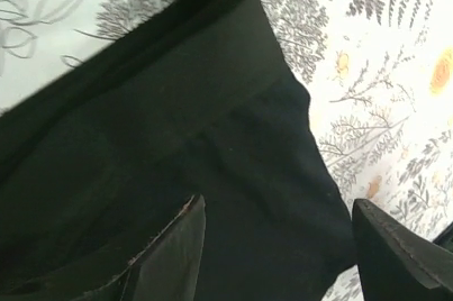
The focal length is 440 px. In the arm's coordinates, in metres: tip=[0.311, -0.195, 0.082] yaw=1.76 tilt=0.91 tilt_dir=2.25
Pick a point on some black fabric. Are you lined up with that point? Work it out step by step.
Black fabric: pixel (191, 106)
Going straight down, the gripper lands at: (186, 157)
Error right in the image: about 0.002 m
Error up in the image: about 0.022 m
Image right, in the arm's axes = (cos(yaw), sin(yaw)) = (cos(1.76), sin(1.76)) = (-0.188, 0.982)
Image up, in the arm's axes = (-sin(yaw), cos(yaw)) = (-0.982, -0.188)
Move = error right * image right + error up * image up = 0.002 * (-0.188, 0.982) + 0.022 * (-0.982, -0.188) = (-0.022, -0.002) m
New position = tip + move = (0.311, -0.195) + (-0.022, -0.002) = (0.289, -0.197) m
Distance to move = sqrt((-0.022)^2 + (-0.002)^2) = 0.022 m
Lined up (within 0.02 m)? 0.022 >= 0.02, so no
